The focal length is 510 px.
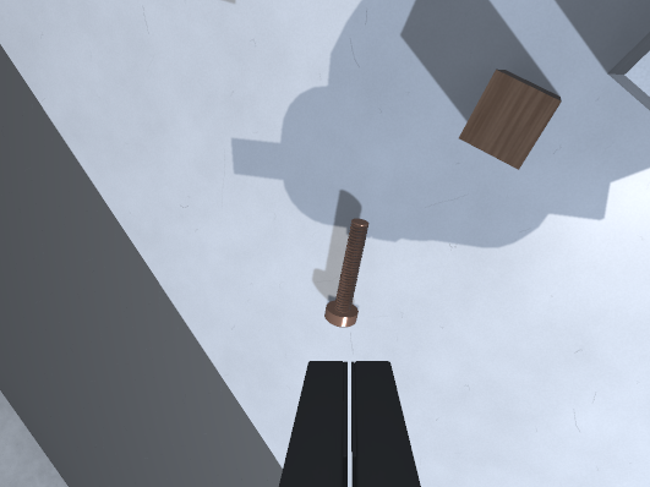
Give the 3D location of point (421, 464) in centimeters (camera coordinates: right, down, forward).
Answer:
(4.9, 11.1, 25.2)

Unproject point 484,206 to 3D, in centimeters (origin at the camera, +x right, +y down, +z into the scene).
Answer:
(6.4, -1.5, 20.2)

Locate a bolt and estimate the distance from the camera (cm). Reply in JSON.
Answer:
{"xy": [349, 278], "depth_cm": 22.4}

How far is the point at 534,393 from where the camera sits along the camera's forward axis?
217mm

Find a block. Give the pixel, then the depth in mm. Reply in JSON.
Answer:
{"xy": [509, 118], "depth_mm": 159}

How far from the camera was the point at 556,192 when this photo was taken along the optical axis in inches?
7.47

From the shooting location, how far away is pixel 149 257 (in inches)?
11.13

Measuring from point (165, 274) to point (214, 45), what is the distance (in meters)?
0.124

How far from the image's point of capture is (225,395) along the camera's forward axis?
148.1cm

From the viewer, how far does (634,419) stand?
0.667 feet

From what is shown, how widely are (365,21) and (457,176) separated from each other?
0.232ft

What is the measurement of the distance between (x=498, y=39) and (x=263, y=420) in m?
0.224

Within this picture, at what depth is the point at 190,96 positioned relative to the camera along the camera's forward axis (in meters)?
0.241

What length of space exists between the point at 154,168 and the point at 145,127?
0.067 feet

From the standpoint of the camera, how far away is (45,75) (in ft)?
0.893

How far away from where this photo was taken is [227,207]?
25.2cm
